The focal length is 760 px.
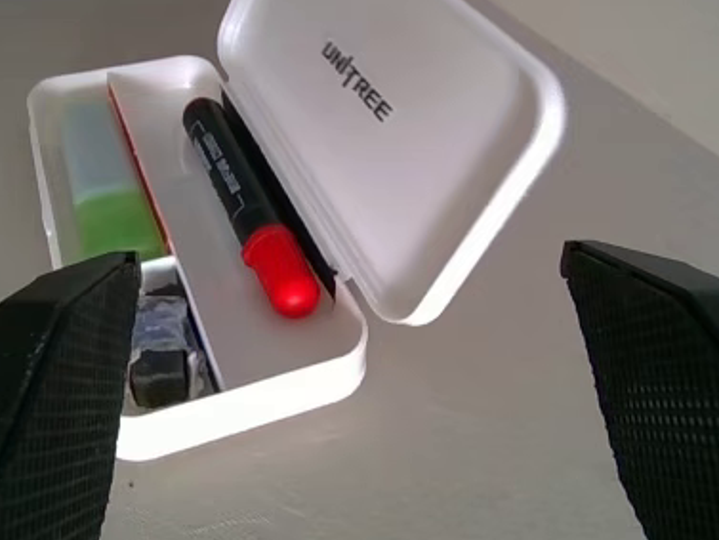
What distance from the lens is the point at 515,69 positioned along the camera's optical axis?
23.2cm

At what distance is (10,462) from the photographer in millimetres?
60

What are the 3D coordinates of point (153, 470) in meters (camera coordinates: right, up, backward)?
(-0.061, -0.059, -0.225)

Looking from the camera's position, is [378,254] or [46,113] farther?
[46,113]

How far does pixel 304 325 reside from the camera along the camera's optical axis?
26.3 centimetres

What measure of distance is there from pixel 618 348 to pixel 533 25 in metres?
0.404

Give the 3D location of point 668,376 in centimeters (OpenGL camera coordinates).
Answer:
(3.2, -1.1, -8.1)

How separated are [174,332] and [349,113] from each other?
0.370 feet

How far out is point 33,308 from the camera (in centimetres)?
7.5

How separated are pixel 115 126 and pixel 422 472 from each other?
204 millimetres

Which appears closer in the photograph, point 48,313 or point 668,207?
point 48,313

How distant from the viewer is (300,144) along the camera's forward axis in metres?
0.316

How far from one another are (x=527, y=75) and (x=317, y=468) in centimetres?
13.3

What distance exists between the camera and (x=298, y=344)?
0.258m

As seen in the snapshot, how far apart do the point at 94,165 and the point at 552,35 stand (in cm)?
28.4

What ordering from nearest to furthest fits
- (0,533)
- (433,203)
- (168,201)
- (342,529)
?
(0,533) < (342,529) < (433,203) < (168,201)

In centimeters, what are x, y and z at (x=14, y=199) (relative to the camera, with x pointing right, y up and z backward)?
(-14.8, 3.0, -30.9)

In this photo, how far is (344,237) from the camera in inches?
11.21

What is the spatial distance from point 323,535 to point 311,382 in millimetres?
44

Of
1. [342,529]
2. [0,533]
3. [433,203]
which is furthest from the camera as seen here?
[433,203]

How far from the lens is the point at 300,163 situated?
1.025ft

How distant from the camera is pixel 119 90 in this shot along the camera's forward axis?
0.353 meters

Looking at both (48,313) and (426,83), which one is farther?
(426,83)
